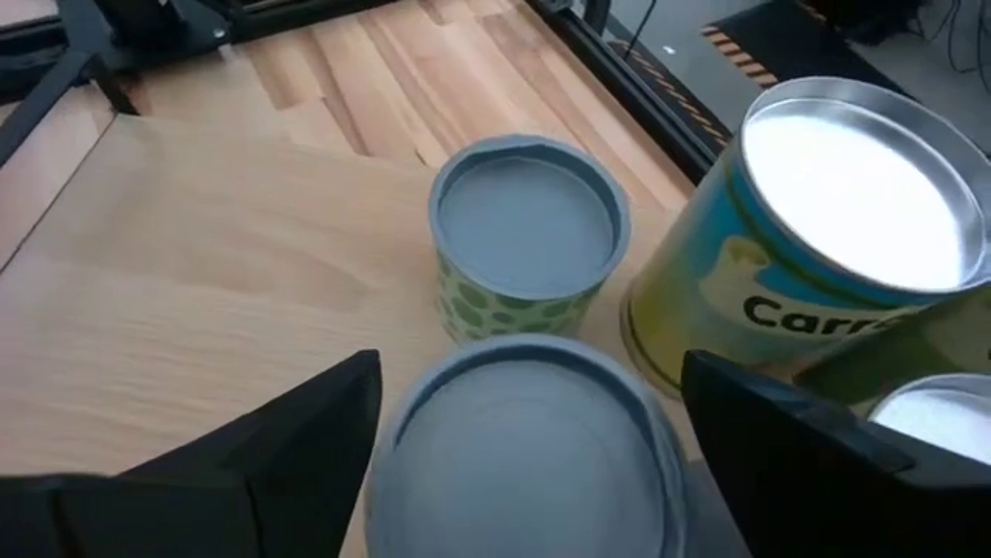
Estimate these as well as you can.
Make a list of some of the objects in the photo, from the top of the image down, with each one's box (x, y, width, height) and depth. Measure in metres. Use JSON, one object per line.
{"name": "metal can", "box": [622, 78, 369, 310], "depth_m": 0.123}
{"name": "green patterned cup", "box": [429, 135, 201, 208], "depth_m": 0.170}
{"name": "metal can", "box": [794, 287, 197, 118], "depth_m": 0.139}

